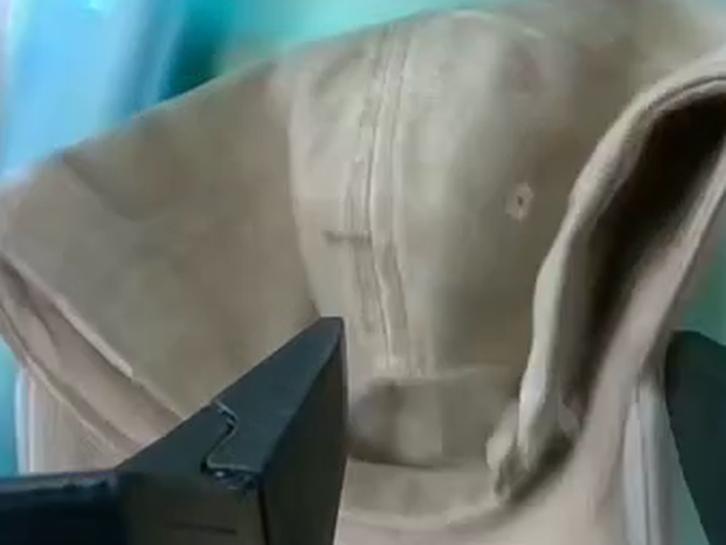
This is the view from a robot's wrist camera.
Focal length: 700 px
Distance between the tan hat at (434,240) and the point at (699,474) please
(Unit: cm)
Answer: 6.4
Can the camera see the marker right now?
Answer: No
